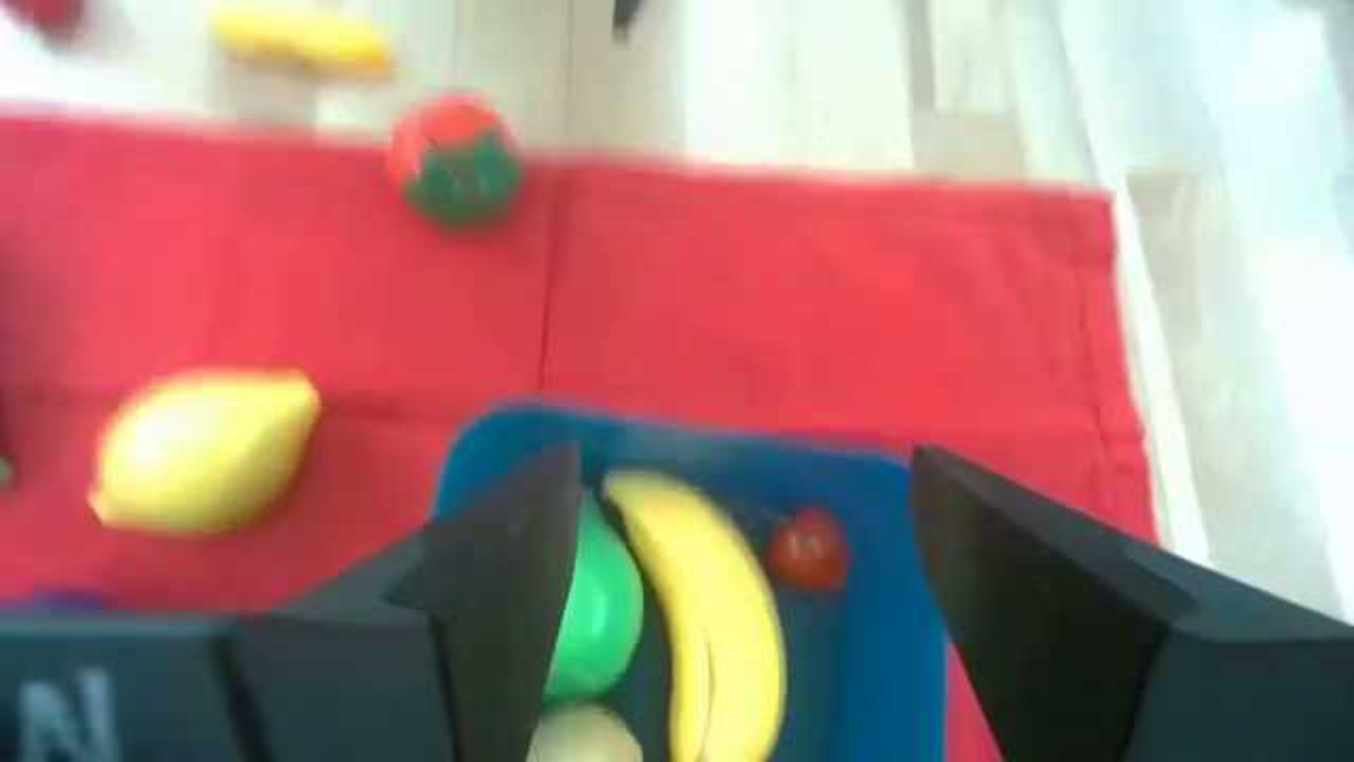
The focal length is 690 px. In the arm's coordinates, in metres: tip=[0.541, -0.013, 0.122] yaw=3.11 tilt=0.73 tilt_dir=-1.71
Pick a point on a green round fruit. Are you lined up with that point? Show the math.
Green round fruit: at (597, 610)
Where the gripper would land if lowered straight down: (683, 555)
Offset right in the picture ≈ -0.024 m
Offset up in the picture ≈ -0.016 m
Picture right, in the arm's axes = (cos(yaw), sin(yaw)) = (cos(3.11), sin(3.11)) = (-1.000, 0.032)
Picture up, in the arm's axes = (-sin(yaw), cos(yaw)) = (-0.032, -1.000)
Move = offset right · picture right + offset up · picture up = -0.024 · (-1.000, 0.032) + (-0.016) · (-0.032, -1.000) = (0.025, 0.015) m
Target = tip + move = (0.541, -0.013) + (0.025, 0.015) = (0.566, 0.002) m
Length of the move = √(0.025² + 0.015²) = 0.029 m
Lined up (within 0.02 m)? 0.029 ≥ 0.02, so no
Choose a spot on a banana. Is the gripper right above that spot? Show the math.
Banana: at (699, 604)
Where the gripper would land if lowered straight down: (683, 555)
Offset right in the picture ≈ 0.004 m
Offset up in the picture ≈ -0.013 m
Picture right, in the arm's axes = (cos(yaw), sin(yaw)) = (cos(3.11), sin(3.11)) = (-1.000, 0.032)
Picture up, in the arm's axes = (-sin(yaw), cos(yaw)) = (-0.032, -1.000)
Move = offset right · picture right + offset up · picture up = 0.004 · (-1.000, 0.032) + (-0.013) · (-0.032, -1.000) = (-0.004, 0.013) m
Target = tip + move = (0.541, -0.013) + (-0.004, 0.013) = (0.537, 0.000) m
Length of the move = √((-0.004)² + 0.013²) = 0.014 m
Lined up (within 0.02 m)? 0.014 < 0.02, so yes
